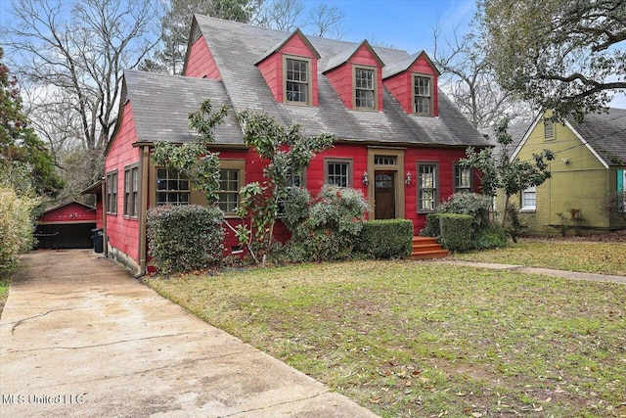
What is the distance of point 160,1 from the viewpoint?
88.5 ft

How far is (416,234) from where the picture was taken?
1513 cm

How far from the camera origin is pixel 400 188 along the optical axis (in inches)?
585

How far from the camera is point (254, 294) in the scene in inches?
313

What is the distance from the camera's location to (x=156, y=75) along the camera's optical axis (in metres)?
13.2

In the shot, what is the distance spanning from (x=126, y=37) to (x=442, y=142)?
19.0 metres

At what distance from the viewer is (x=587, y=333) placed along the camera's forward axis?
5.29m

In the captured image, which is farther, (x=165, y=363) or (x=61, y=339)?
(x=61, y=339)

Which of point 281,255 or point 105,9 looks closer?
point 281,255

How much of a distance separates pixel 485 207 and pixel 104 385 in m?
12.7

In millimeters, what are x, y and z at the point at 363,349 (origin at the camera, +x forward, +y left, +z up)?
(4848, -520, -1454)

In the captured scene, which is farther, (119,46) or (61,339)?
(119,46)

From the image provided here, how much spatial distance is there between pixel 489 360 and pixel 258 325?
2.79 m

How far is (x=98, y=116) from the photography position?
26.0 metres

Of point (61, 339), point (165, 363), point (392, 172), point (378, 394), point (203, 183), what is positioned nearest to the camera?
point (378, 394)

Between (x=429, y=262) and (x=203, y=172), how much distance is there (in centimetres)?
605

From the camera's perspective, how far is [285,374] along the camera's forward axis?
4.26 meters

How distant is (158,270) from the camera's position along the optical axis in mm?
10812

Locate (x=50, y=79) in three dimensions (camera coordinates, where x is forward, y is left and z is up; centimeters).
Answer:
(2405, 1345, 661)

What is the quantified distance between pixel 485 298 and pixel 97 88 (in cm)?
2460

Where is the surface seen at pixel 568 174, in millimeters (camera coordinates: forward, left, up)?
(21109, -11500, 1539)

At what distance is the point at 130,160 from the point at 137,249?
2.75 meters

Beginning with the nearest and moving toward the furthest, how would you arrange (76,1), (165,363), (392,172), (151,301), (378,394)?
(378,394) → (165,363) → (151,301) → (392,172) → (76,1)
